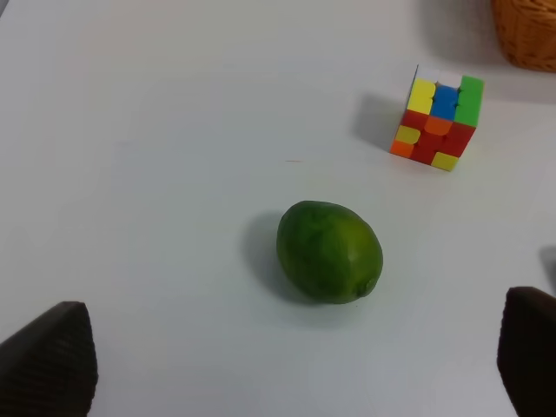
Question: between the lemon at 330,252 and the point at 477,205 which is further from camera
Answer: The point at 477,205 is deeper.

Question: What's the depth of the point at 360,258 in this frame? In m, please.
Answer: Looks like 0.280 metres.

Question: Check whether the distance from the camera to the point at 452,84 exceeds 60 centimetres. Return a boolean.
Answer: False

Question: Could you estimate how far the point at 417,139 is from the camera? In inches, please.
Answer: 14.4 inches.

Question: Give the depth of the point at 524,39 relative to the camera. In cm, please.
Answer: It's about 43.3 centimetres away.

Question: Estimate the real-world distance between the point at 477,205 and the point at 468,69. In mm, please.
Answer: Estimated: 149 millimetres.

